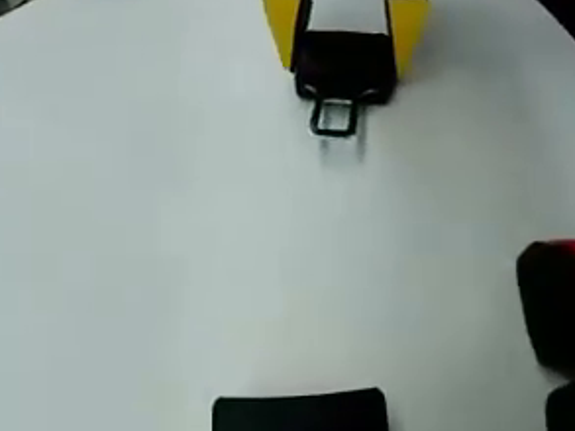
> Range to the point at (157, 59)?
1. 0.143 m
2. 0.038 m
3. 0.278 m
4. 0.074 m
3
> What's the range from the camera to the point at (511, 44)?
1. 0.256 m
2. 0.155 m
1
> Okay, the point at (214, 285) versus the point at (499, 416): which one's closer to the camera?
1. the point at (499, 416)
2. the point at (214, 285)
1
> Next: the point at (110, 42) or the point at (522, 196), which is closer to the camera?
1. the point at (110, 42)
2. the point at (522, 196)
2
